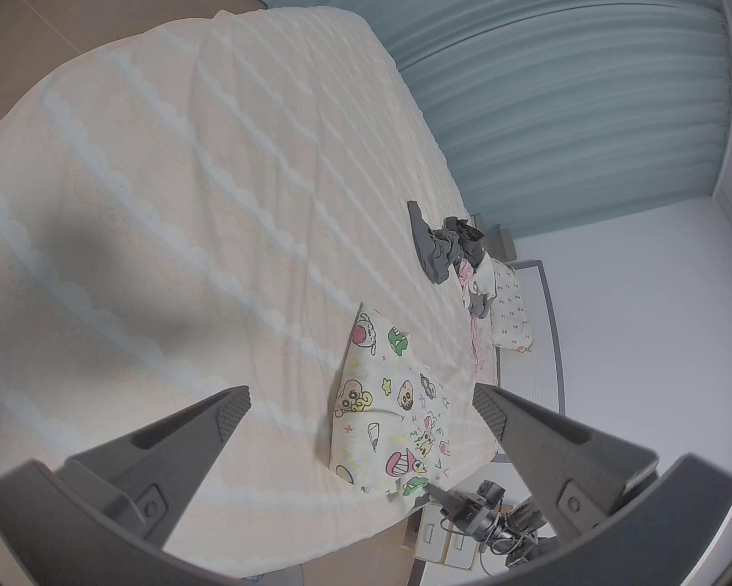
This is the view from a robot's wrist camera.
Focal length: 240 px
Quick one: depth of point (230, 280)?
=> Roughly 181 mm.
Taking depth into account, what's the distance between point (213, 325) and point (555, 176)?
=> Somewhere around 2042 mm.
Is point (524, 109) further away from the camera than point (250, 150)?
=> Yep.
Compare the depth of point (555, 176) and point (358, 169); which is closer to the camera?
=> Point (358, 169) is nearer.
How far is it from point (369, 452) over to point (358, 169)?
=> Approximately 409 mm.
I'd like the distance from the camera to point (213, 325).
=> 163 mm.
